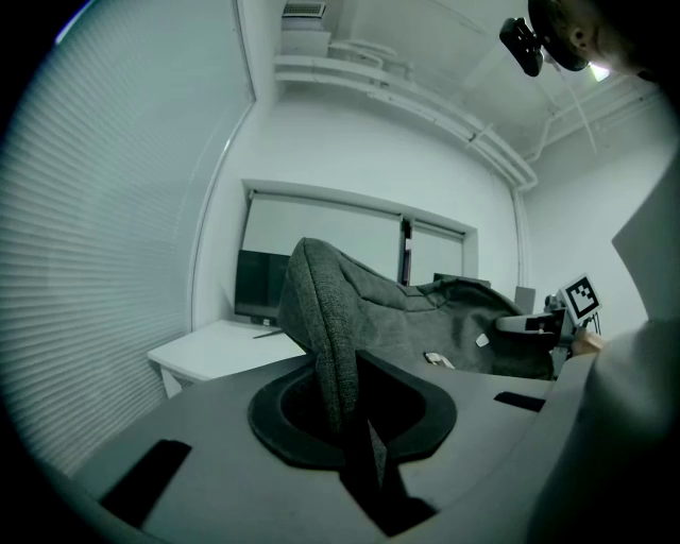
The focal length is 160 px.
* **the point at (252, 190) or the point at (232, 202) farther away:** The point at (252, 190)
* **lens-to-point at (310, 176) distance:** 1038 mm
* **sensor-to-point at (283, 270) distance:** 812 mm
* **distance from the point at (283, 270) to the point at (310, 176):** 714 mm
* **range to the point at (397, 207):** 1223 mm
